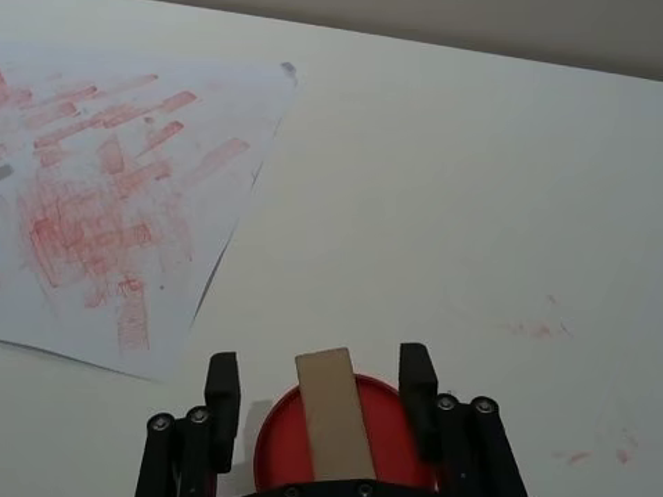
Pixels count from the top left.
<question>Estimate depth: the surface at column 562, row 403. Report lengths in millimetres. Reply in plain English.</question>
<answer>The surface at column 562, row 403 appears at a camera distance of 220 mm.</answer>
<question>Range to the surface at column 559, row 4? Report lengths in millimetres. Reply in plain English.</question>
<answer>From the lens, the surface at column 559, row 4 is about 299 mm away.</answer>
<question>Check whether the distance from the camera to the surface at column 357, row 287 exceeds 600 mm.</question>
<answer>no</answer>
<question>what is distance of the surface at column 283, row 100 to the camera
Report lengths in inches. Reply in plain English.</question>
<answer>The range from the camera to the surface at column 283, row 100 is 12 in.</answer>
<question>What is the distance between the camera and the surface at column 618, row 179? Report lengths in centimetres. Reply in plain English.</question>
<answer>Measured from the camera, the surface at column 618, row 179 is 27 cm away.</answer>
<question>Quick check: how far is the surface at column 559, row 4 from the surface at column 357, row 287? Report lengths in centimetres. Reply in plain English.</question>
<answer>A straight line from the surface at column 559, row 4 to the surface at column 357, row 287 would be 20 cm long.</answer>
